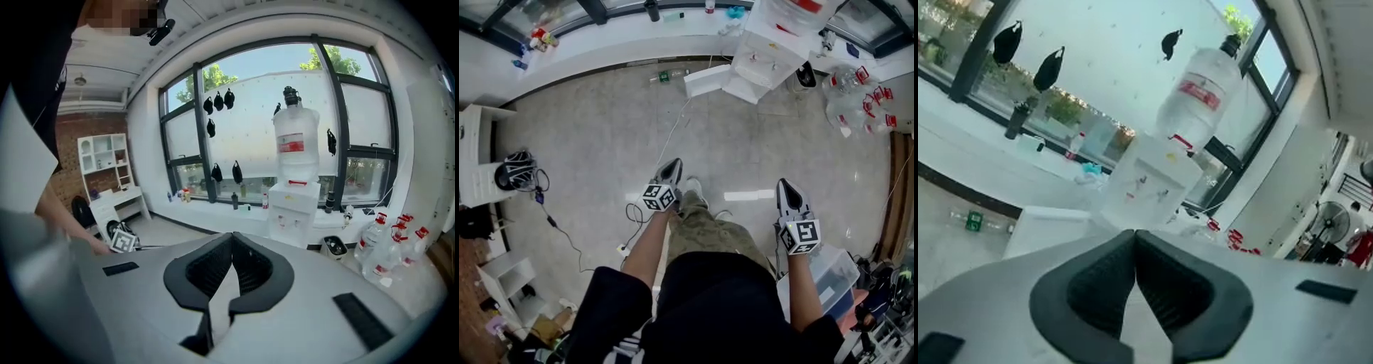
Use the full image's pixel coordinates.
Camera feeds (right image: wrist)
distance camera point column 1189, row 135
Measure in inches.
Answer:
It's about 29.2 inches away.
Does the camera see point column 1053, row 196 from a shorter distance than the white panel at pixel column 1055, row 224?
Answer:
No.
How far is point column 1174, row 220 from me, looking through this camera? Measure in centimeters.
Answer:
Point column 1174, row 220 sits about 153.6 centimeters away.
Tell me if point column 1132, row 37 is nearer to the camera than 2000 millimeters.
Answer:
Yes.
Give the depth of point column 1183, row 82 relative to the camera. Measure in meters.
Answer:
Point column 1183, row 82 sits about 0.704 meters away.
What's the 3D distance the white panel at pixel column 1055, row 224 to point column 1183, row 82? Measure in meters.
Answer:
0.802 meters
